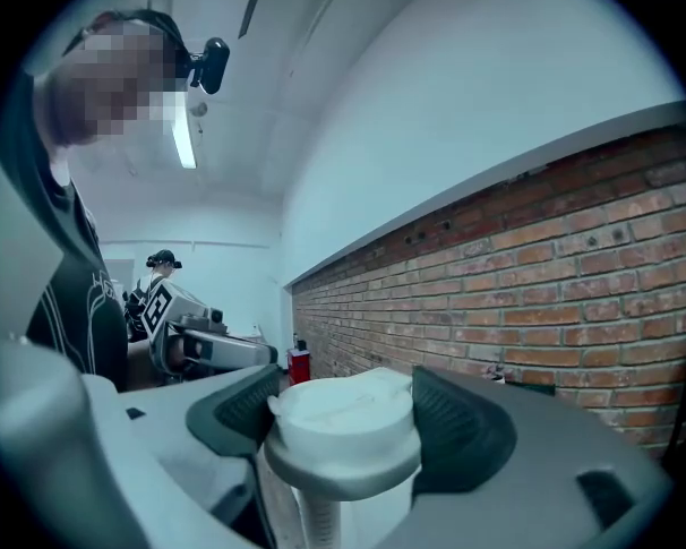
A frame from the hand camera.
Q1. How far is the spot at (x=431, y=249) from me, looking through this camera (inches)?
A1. 24.9 inches

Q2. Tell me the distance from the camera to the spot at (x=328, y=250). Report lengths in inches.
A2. 44.9 inches

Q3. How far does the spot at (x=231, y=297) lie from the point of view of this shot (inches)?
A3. 92.0 inches

